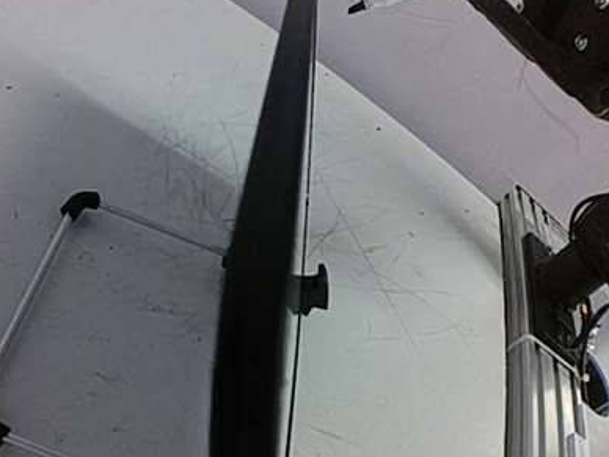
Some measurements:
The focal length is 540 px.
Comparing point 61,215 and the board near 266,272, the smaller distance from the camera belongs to the board near 266,272.
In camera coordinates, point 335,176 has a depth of 49.8 centimetres.
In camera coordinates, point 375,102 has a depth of 71.3 centimetres.
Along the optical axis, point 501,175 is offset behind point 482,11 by 52.2 centimetres.
